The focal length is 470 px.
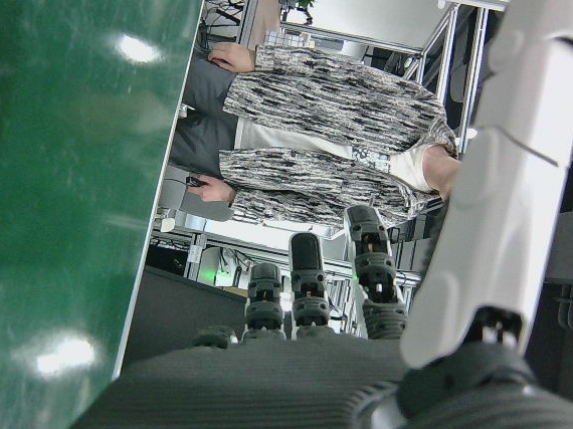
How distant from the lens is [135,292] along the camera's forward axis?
0.287 meters

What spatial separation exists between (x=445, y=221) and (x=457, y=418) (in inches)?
1.29

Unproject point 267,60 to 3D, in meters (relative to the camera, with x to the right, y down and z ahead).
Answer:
(-0.054, -0.449, 1.364)

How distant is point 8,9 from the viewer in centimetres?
12.2

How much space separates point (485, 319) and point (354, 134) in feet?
4.310

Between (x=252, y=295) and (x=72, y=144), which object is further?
(x=252, y=295)

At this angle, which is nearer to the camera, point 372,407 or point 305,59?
point 372,407

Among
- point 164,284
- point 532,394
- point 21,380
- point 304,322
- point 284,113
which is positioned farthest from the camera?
point 284,113

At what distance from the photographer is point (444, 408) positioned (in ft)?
0.231

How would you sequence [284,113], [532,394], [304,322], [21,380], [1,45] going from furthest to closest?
[284,113], [304,322], [21,380], [1,45], [532,394]

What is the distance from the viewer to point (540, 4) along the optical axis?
0.081 metres

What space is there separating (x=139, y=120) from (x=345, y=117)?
115.7 centimetres

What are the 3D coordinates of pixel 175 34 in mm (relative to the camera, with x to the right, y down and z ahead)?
(-63, -102, 263)

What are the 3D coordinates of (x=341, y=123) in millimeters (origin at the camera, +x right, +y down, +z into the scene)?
(157, -263, 1347)

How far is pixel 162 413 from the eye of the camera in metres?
0.085

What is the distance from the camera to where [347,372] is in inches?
3.74

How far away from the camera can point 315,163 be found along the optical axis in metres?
1.338

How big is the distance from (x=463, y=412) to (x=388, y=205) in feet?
4.509

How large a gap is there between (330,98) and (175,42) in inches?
43.98

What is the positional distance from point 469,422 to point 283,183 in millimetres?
1289

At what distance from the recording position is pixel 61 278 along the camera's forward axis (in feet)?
0.613

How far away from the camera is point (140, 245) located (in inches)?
10.94

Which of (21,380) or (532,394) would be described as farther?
(21,380)
